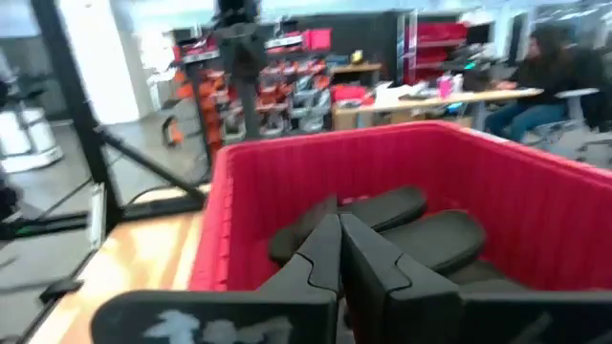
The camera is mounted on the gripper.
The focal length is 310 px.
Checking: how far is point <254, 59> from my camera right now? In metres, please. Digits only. 0.456
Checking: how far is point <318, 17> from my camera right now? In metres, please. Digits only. 4.520
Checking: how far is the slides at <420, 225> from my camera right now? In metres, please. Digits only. 0.417
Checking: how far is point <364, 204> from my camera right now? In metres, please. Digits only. 0.479
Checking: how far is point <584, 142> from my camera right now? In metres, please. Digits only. 3.206
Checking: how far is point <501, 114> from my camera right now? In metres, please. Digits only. 2.987
